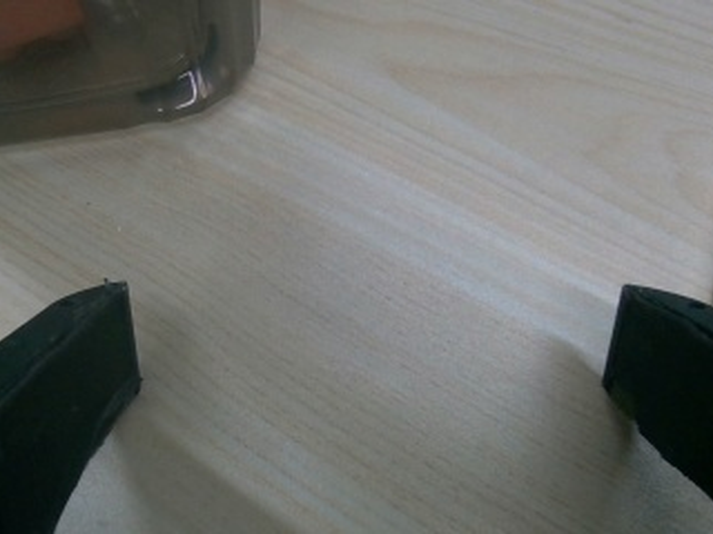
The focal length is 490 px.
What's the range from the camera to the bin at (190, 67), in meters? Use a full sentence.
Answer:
The bin at (190, 67) has a depth from the camera of 0.13 m.
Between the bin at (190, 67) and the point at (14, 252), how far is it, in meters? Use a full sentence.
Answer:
The real-world distance between the point at (14, 252) and the bin at (190, 67) is approximately 0.07 m.
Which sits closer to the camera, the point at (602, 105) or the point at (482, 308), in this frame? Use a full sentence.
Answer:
Of the point at (602, 105) and the point at (482, 308), nearest the camera position is the point at (482, 308).
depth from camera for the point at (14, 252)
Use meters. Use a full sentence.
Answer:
The point at (14, 252) has a depth from the camera of 0.11 m.
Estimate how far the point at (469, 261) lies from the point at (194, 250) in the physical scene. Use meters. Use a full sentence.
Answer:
The straight-line distance between the point at (194, 250) and the point at (469, 261) is 0.06 m.
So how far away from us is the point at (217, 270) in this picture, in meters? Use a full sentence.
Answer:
Seen from the camera, the point at (217, 270) lies at a depth of 0.11 m.
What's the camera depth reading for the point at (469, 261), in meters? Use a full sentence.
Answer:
The point at (469, 261) appears at a camera distance of 0.11 m.
